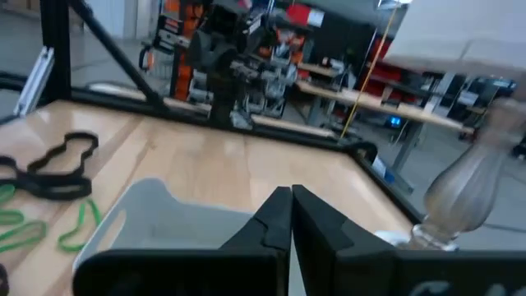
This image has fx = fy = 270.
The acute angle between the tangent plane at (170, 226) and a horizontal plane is 88°.
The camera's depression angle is 24°.
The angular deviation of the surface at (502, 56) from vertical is 6°.
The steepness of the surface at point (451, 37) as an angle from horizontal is 73°.
